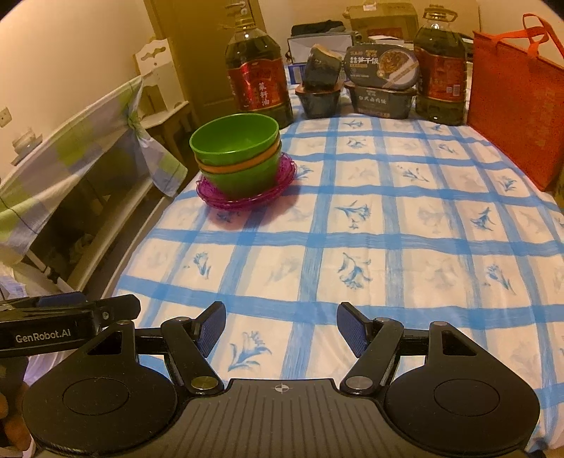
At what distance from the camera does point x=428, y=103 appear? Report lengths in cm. It's about 56.6 centimeters away.
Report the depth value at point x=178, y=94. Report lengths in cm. The camera is 148.3 centimeters from point x=178, y=94.
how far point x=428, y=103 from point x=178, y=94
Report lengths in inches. That's roughly 61.5 inches.
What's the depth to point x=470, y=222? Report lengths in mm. Looks like 343 millimeters.
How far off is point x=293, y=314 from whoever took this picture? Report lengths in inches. It's about 12.3 inches away.
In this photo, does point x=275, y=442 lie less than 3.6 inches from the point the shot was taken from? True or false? True
